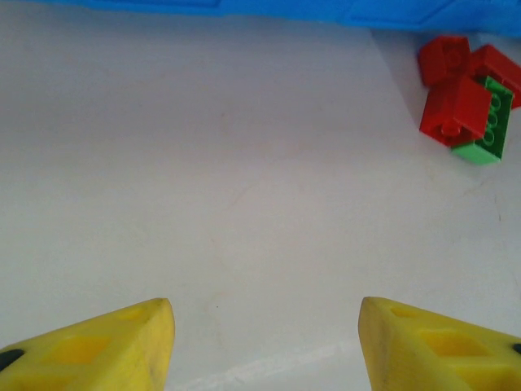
Would a rightward sideways sweep of the gripper, in the camera's view, be the direction that could clip the red lego at x=454, y=118? -> yes
If you guide a person facing the camera toward the red lego at x=454, y=118 by clock directions, with 12 straight ahead, is it closer to 9 o'clock or 3 o'clock? -> 9 o'clock
